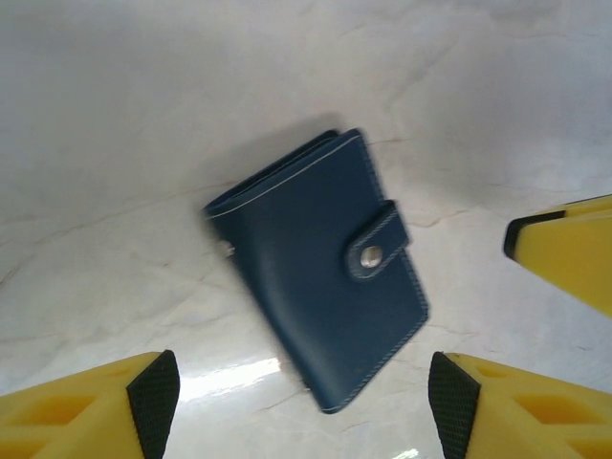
which farther point column 265, row 76 or point column 52, row 252	Point column 265, row 76.
point column 196, row 170 z-depth	14.2 cm.
camera range gap point column 447, row 136 over point column 41, row 71	10.4 cm.
